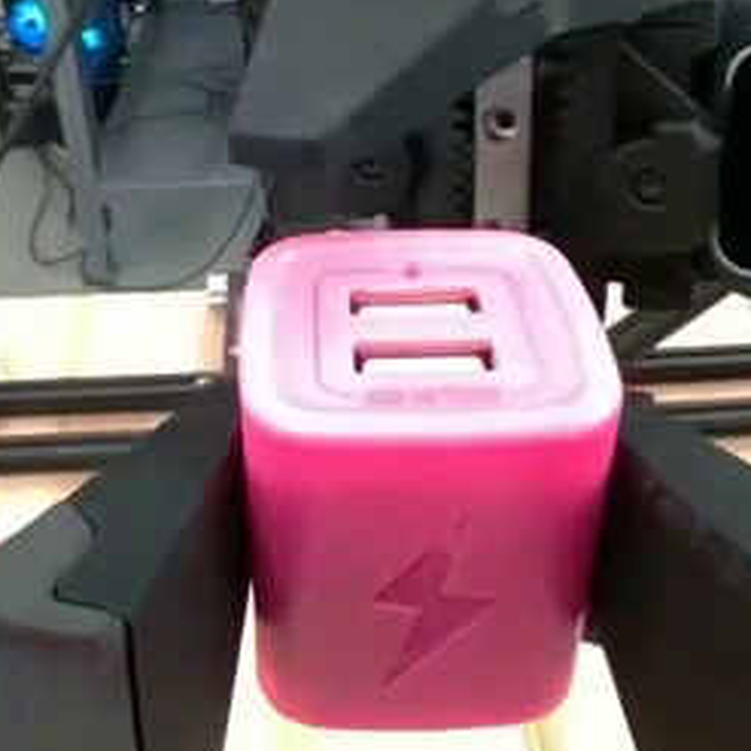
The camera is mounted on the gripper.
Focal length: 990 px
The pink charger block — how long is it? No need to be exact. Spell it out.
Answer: forty-eight millimetres
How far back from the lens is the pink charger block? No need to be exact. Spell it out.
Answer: eighty-one millimetres
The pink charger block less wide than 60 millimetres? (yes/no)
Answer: yes
